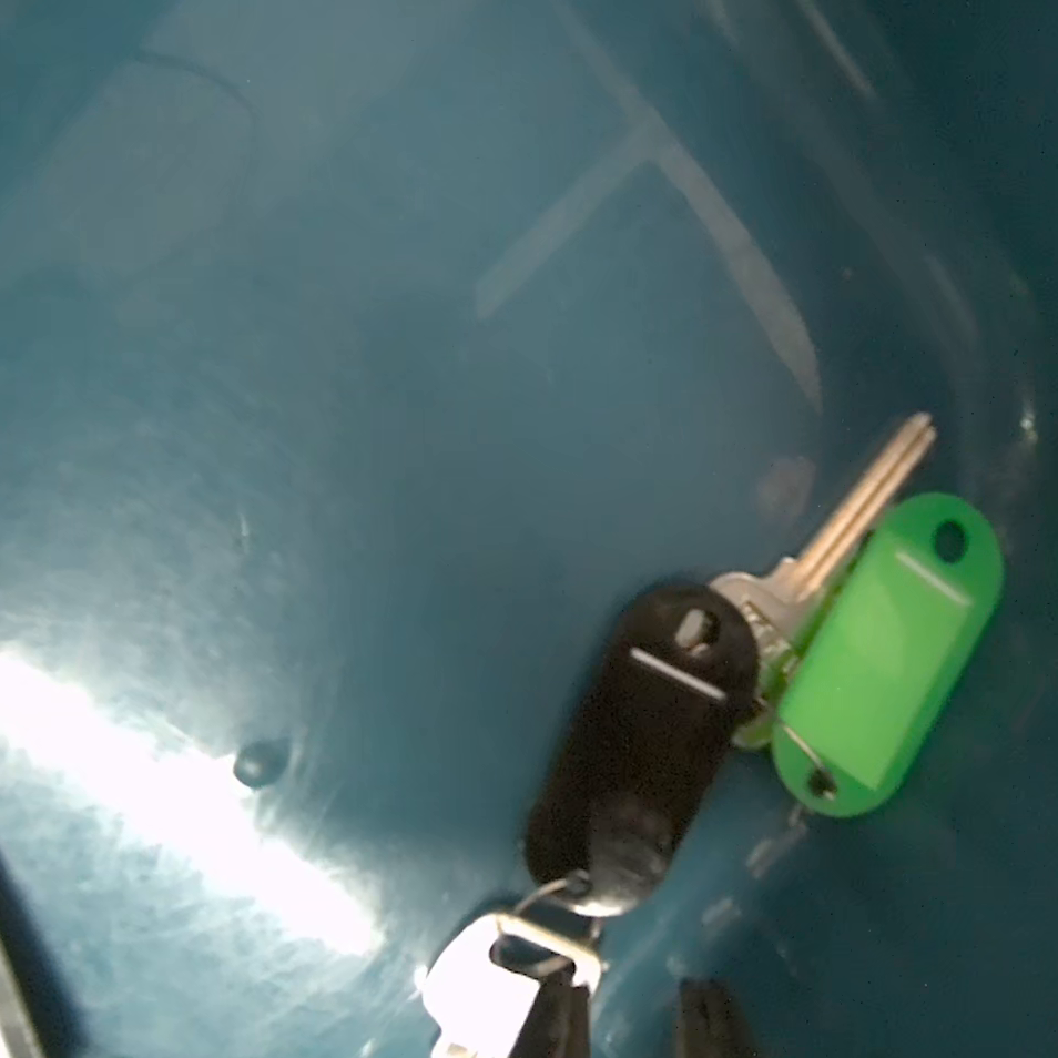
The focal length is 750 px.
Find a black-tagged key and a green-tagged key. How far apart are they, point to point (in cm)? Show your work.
Black-tagged key: at (672, 694), depth ≈ 10.4 cm
Green-tagged key: at (916, 601), depth ≈ 11.1 cm
Offset across the image ≈ 3.9 cm
Depth offset = 11.1 - 10.4 = 0.7 cm
Distance = √(offset across the image² + depth offset²) = √(3.9² + 0.7²) = 4.0 cm
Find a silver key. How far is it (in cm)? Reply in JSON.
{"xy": [480, 999], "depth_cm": 11.2}
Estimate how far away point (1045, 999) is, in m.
0.085
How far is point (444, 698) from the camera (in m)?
0.101
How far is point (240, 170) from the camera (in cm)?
7.9
